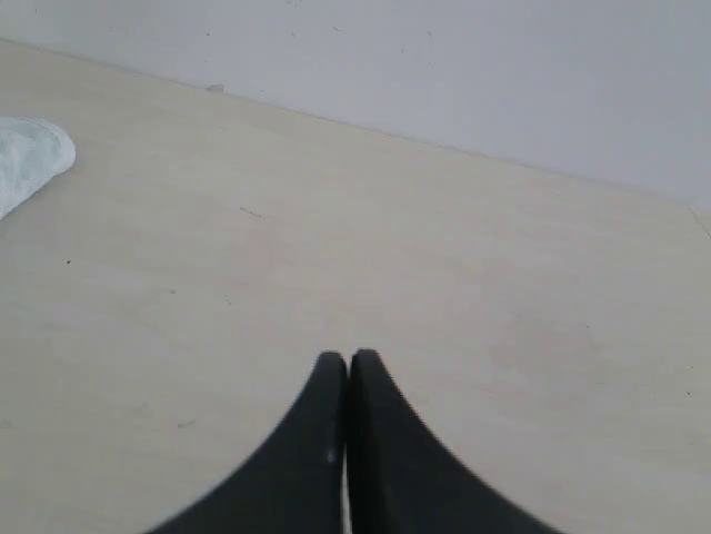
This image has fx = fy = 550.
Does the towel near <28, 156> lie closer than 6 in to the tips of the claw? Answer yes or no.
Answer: no
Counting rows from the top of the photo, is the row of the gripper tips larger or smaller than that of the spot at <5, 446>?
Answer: smaller
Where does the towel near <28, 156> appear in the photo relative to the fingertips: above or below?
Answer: above
